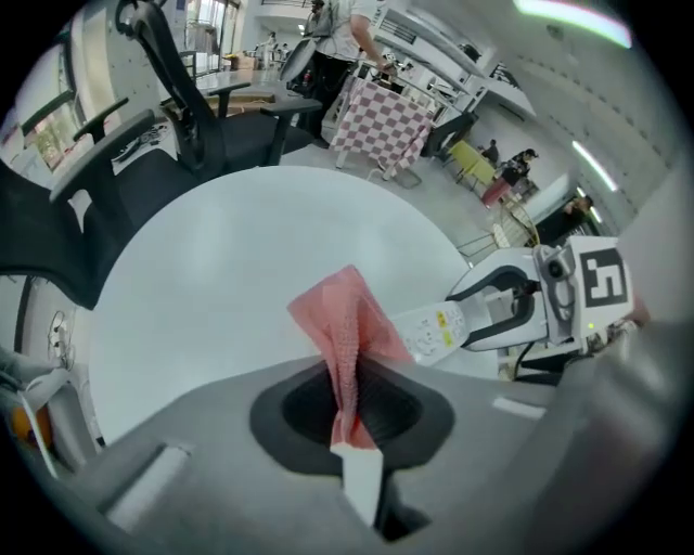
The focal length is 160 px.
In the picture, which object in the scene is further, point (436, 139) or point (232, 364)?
point (436, 139)

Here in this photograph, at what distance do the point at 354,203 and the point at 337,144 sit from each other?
1355 mm

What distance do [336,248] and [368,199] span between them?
4.36 inches

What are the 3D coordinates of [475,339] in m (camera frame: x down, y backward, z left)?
(0.070, -0.138, -0.135)

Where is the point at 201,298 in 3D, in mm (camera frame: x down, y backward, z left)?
(23, -118, 130)

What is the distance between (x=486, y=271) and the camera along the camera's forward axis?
0.147 meters

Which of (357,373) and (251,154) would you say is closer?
(357,373)

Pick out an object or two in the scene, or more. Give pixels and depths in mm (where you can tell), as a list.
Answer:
- table (216,281): 128 mm
- white remote control (434,331): 143 mm
- pink cloth (349,331)

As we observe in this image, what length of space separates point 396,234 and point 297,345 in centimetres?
19.2

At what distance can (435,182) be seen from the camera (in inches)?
78.98

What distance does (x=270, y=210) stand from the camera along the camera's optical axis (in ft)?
0.579

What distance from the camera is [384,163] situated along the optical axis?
4.640ft

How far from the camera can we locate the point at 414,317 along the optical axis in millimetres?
145

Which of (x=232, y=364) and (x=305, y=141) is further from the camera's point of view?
(x=305, y=141)

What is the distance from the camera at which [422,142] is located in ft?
3.765

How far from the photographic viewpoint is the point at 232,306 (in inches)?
4.99

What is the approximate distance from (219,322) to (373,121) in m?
1.575

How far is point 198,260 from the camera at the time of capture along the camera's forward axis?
127mm
